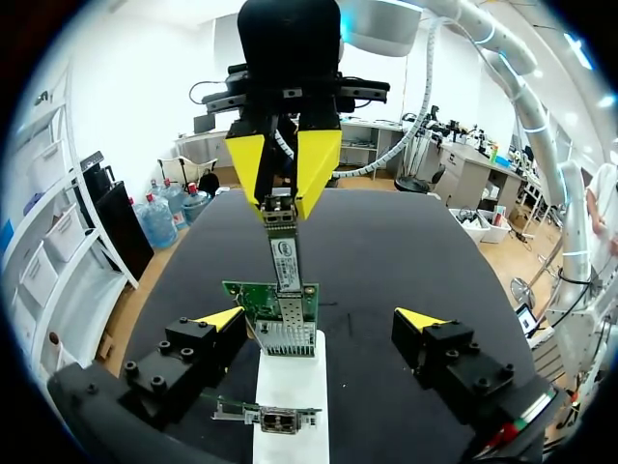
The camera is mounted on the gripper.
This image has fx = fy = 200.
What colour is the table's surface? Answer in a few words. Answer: Dark grey
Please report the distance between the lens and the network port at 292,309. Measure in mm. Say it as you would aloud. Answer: one hundred thirty-seven millimetres
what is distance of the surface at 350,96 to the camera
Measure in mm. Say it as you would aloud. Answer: one hundred thirty-two millimetres
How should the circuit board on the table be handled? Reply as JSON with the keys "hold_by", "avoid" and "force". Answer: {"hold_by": "the edges or the metal bracket", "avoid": "touching the chips and contacts", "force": "gentle"}
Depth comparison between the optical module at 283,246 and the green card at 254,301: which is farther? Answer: the green card
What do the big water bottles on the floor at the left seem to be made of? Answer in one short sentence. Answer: They seem to be made of clear, bluish plastic.
